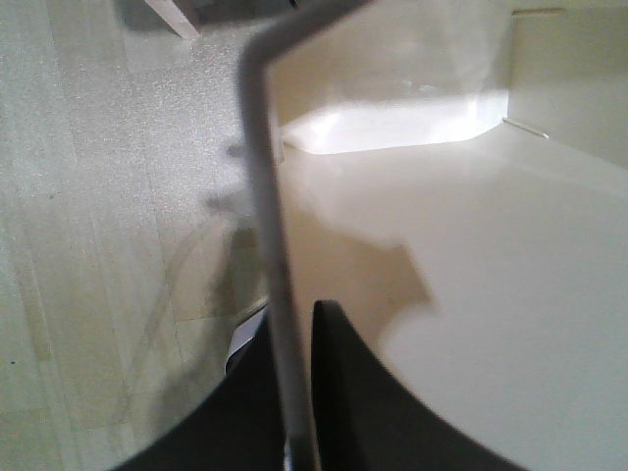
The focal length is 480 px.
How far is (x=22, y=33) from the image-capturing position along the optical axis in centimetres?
80.7

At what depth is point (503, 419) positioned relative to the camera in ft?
0.71

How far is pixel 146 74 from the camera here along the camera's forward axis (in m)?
0.81

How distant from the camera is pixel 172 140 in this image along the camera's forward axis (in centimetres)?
80.6

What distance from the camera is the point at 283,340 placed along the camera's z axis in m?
0.09

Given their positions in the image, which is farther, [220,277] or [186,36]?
[220,277]

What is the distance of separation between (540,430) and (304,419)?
0.478 feet

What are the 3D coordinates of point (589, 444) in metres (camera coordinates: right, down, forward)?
(0.119, 0.097, 0.203)

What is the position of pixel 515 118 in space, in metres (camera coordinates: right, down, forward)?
(0.238, -0.107, 0.547)

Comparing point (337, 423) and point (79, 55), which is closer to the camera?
point (337, 423)

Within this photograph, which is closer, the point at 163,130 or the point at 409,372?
the point at 409,372

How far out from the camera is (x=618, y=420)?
20.6cm

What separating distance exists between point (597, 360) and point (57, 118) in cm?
84.9

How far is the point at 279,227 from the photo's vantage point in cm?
11.7

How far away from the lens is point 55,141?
824 millimetres

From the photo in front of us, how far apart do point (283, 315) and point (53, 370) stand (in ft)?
3.07

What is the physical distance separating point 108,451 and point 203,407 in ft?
3.24

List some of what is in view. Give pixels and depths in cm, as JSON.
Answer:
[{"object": "trash bin", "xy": [472, 294], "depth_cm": 27.5}]
